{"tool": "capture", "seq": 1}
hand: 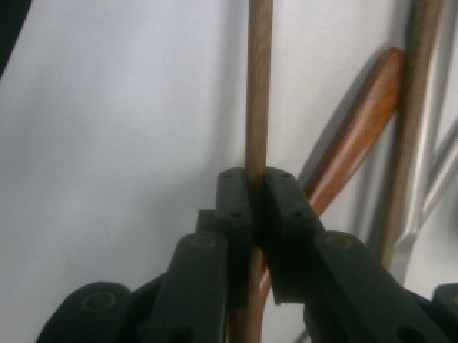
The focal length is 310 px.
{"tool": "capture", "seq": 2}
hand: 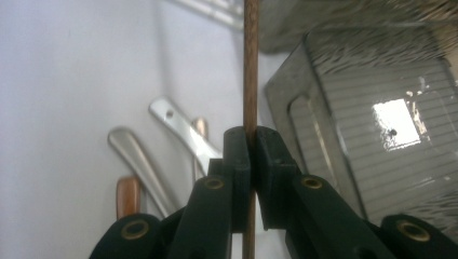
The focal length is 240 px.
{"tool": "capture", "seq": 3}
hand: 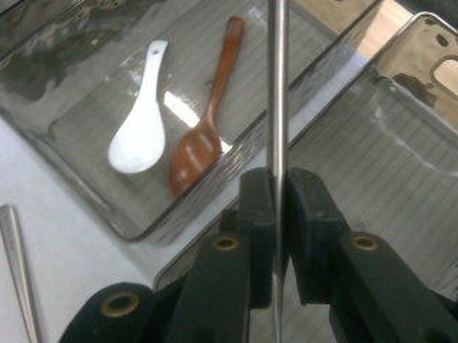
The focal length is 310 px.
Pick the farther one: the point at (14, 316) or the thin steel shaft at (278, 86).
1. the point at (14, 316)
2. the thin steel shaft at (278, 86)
1. the point at (14, 316)
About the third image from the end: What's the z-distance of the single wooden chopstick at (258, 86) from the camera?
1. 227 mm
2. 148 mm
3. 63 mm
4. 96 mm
4. 96 mm
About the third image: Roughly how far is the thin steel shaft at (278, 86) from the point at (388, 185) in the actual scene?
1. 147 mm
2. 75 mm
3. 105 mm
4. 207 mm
4. 207 mm
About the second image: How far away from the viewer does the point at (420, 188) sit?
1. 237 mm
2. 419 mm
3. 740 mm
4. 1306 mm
1. 237 mm
